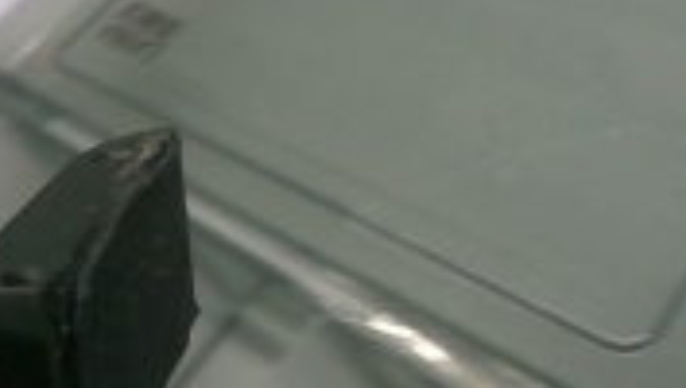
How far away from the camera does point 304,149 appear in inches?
8.21

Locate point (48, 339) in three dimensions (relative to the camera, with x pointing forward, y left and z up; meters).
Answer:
(0.070, 0.024, -0.012)

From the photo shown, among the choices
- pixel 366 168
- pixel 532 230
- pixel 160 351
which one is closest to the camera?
pixel 160 351

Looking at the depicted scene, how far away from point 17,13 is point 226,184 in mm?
136

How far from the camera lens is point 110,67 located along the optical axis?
26.0 cm

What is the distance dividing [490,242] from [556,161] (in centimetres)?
2.4

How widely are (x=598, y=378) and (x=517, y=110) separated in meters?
0.067

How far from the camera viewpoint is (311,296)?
18.0cm

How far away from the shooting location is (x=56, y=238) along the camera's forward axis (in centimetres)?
7.9

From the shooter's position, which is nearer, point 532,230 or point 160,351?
point 160,351

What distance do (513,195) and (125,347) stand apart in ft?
0.362

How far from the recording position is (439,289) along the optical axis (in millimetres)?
170

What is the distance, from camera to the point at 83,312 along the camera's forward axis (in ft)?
0.241

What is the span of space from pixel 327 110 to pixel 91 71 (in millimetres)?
89

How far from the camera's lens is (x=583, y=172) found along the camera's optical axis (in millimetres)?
173

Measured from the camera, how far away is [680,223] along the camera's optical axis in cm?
15.8

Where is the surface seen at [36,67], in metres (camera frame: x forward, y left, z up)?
(0.276, 0.097, 0.040)

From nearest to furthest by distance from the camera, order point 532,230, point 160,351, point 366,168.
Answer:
point 160,351 → point 532,230 → point 366,168

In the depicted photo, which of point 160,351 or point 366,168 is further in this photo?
point 366,168

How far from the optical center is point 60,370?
0.072m

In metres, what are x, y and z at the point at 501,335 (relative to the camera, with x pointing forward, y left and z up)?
(0.159, -0.031, -0.027)

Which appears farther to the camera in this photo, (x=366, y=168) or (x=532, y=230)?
(x=366, y=168)

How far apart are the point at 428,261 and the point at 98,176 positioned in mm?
95
